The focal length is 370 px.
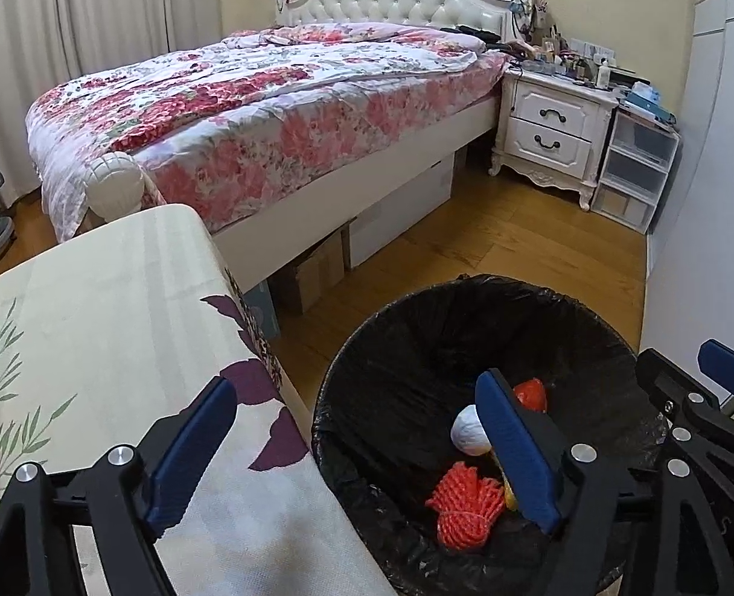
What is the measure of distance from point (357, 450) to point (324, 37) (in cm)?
177.5

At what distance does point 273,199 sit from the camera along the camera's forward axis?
725 millimetres

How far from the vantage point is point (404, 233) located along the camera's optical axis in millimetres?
1368

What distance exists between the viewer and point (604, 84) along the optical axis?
1262 mm

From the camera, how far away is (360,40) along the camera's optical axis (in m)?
1.39

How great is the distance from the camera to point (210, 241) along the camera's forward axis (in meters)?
0.28

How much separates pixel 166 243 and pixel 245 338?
0.12 meters

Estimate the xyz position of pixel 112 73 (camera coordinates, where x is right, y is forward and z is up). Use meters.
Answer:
(-1.320, 1.321, 1.163)

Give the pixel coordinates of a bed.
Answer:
(259, 118)

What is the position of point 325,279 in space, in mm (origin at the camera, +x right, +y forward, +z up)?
(-123, 1085, 54)

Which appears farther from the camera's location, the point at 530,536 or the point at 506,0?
the point at 506,0

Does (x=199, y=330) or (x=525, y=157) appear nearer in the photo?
(x=199, y=330)

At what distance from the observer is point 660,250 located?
1132 mm

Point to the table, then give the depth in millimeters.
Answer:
(107, 311), 203 millimeters

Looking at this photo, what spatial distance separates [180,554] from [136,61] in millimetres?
3117

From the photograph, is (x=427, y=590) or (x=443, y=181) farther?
(x=443, y=181)

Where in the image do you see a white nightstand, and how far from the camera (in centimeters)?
[550,137], 141.7 centimeters

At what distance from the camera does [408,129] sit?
1009mm

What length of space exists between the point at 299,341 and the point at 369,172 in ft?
1.64

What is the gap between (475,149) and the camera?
1785 millimetres
